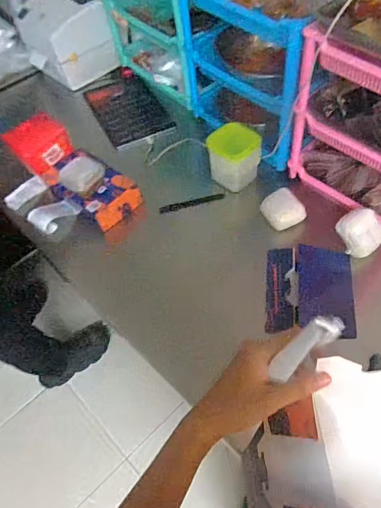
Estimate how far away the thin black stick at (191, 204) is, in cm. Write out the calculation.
Opposite edges: (158, 211), (225, 196)
Physical size ~ 14.8 cm
Size in pixels = sqrt((225 - 158)**2 + (211 - 196)**2) = 69 px
Focal length ~ 390 px
Distance = focal length * physical size / size in pixels = 390 * 14.8 / 69 = 83.7 cm
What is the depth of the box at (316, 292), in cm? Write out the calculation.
Opposite edges: (302, 245), (302, 326)
Physical size ~ 15.0 cm
Size in pixels = 326 - 245 = 81 px
Distance = focal length * physical size / size in pixels = 390 * 15.0 / 81 = 72.2 cm
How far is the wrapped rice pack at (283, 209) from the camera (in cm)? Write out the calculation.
Opposite edges: (270, 193), (294, 226)
Physical size ~ 8.3 cm
Size in pixels = sqrt((294 - 270)**2 + (226 - 193)**2) = 41 px
Distance = focal length * physical size / size in pixels = 390 * 8.3 / 41 = 79.0 cm
